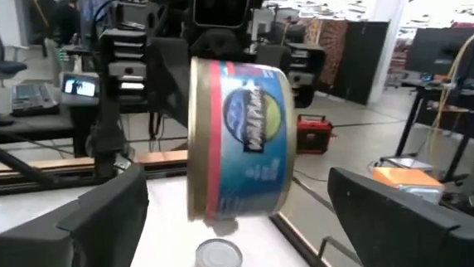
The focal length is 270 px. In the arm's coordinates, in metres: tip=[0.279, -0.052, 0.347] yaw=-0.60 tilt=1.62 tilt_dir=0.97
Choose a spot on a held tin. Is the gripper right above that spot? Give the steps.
Held tin: at (239, 138)
Going straight down, the gripper lands: below the picture
Error right in the picture ~ -0.002 m
Error up in the picture ~ 0.011 m
Picture right, in the arm's axes = (cos(yaw), sin(yaw)) = (cos(-0.60), sin(-0.60)) = (0.825, -0.565)
Picture up, in the arm's axes = (-sin(yaw), cos(yaw)) = (0.565, 0.825)
Move = error right * picture right + error up * picture up = -0.002 * (0.825, -0.565) + 0.011 * (0.565, 0.825) = (0.005, 0.010) m
New position = tip + move = (0.279, -0.052) + (0.005, 0.010) = (0.284, -0.042) m
Distance to move = sqrt(0.005**2 + 0.010**2) = 0.011 m
Lined up (within 0.02 m)? 0.011 < 0.02, so yes
